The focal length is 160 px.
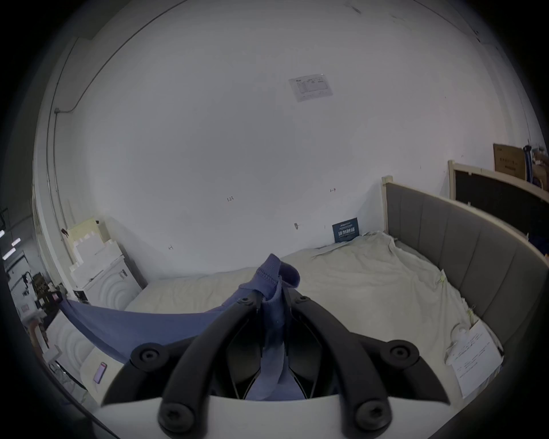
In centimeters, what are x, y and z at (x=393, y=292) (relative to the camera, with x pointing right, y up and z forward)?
(45.6, -28.1, 47.6)

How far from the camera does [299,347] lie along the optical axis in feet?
0.23

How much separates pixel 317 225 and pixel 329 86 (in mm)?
886

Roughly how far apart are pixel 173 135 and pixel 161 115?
0.687 feet

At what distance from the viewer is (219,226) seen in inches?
40.78

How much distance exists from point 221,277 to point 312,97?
4.243 feet

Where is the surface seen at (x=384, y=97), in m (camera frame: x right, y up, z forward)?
(0.721, 0.805, 0.699)

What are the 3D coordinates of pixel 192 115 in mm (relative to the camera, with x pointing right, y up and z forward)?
(-521, 662, 801)

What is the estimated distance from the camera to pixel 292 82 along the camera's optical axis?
0.73 metres

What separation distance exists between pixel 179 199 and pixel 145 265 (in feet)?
2.89

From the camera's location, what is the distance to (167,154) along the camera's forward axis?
887mm

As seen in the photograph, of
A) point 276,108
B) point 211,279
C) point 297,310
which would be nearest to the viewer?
point 297,310

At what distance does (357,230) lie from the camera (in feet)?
3.29

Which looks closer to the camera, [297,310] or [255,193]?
[297,310]

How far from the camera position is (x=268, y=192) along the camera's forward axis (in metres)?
0.95

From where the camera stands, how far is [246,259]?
1105 millimetres

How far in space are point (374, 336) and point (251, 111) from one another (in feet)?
3.87

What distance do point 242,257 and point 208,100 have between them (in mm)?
1066

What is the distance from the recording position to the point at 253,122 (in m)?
0.82

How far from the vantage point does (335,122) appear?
799 millimetres

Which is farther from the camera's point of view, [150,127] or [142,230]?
[142,230]

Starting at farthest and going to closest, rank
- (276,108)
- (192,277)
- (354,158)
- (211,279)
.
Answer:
(192,277), (211,279), (354,158), (276,108)

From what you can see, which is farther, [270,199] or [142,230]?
[142,230]
